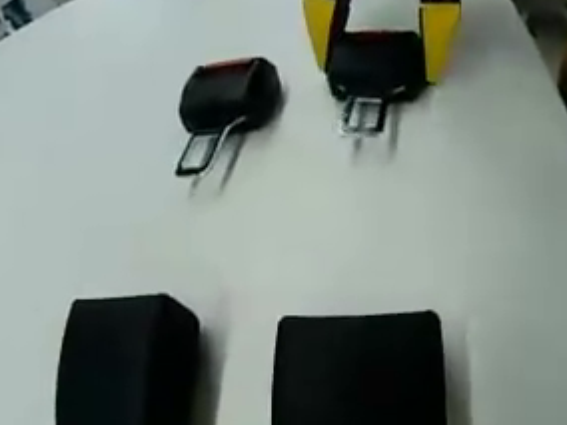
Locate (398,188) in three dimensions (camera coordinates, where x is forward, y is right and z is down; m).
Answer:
(0.187, 0.052, -0.011)

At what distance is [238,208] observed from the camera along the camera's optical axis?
20.4cm

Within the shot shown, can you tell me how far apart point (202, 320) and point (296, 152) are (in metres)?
0.097

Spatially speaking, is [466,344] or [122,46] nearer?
[466,344]

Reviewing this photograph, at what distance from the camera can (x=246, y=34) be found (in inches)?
12.51

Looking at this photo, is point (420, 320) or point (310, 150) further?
point (310, 150)

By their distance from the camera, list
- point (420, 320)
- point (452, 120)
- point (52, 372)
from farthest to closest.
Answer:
point (452, 120) > point (52, 372) > point (420, 320)

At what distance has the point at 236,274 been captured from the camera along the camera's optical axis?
181 mm

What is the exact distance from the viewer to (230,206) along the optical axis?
206 mm

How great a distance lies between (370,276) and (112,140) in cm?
20.2

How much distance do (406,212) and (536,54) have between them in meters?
0.161

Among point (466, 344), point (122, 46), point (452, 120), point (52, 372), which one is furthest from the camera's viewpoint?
point (122, 46)

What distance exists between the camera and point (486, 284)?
0.149 metres

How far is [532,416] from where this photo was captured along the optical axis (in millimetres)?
114

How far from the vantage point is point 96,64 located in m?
0.370

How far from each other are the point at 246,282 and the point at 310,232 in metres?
0.035

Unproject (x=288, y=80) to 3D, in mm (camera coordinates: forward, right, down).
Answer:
(260, 1, -83)

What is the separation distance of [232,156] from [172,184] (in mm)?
36

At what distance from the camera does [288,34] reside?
0.989ft

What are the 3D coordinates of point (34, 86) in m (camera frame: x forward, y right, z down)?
(0.399, -0.279, -0.142)

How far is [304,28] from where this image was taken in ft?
0.993

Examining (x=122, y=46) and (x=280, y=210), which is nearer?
(x=280, y=210)

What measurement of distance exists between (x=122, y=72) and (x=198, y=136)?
0.514 ft
